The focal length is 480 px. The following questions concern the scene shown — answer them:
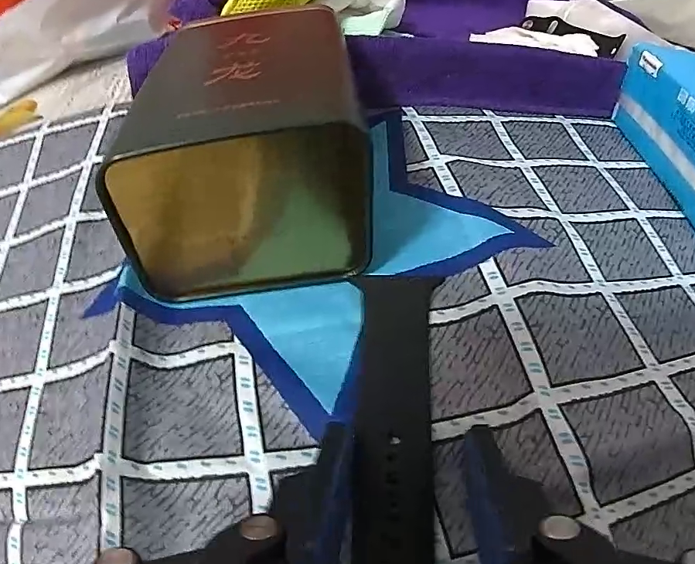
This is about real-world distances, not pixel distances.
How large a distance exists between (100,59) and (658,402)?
1.499 feet

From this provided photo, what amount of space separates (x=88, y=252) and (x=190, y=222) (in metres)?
0.07

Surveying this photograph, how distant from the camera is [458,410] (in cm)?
12.5

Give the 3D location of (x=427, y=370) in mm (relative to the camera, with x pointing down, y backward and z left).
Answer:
(26, -134, -23)

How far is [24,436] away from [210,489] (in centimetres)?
7.2

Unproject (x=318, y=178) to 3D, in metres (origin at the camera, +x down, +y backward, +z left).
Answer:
(-0.029, -0.132, 0.009)

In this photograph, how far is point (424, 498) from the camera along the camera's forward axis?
0.354 ft

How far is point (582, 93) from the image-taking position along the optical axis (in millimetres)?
227

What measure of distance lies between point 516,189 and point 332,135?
10.2 cm

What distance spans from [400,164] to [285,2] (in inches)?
5.17

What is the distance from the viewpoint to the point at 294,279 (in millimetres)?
163

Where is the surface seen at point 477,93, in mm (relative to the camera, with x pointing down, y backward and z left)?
(-101, -231, -66)

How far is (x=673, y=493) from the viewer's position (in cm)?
10.1

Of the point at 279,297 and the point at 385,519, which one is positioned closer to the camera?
the point at 385,519

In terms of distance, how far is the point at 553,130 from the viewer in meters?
0.23

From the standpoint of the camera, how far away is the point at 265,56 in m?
0.15

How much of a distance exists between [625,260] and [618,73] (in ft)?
0.42

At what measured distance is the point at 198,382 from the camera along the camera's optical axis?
0.14 m

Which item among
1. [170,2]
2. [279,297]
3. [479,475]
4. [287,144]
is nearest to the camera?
[479,475]

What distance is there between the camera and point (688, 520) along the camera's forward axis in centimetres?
9.5

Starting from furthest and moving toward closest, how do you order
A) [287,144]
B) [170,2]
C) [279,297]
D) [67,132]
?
[170,2], [67,132], [279,297], [287,144]

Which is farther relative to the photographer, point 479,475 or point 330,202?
point 330,202
